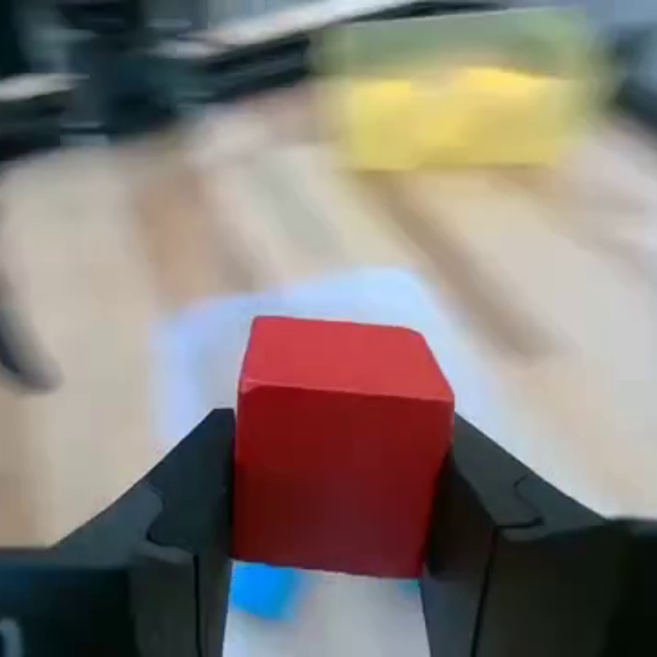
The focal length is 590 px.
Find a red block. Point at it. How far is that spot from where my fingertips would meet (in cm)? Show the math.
Where the fingertips would meet: at (299, 432), depth ≈ 10.9 cm
Red block: at (347, 398), depth ≈ 7.8 cm
Ahead = object depth − fingertip depth = 7.8 − 10.9 = -3.1 cm
Right of the fingertips ≈ 0.3 cm
Down from the fingertips ≈ -1.0 cm
Straight-line distance = √(ahead² + right² + down²) = √((-3.1)² + 0.3² + (-1.0)²) = 3.3 cm
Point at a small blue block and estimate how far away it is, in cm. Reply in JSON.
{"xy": [265, 584], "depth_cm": 25.1}
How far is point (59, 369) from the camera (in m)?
0.38
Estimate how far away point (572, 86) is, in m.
0.42
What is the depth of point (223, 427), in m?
0.10
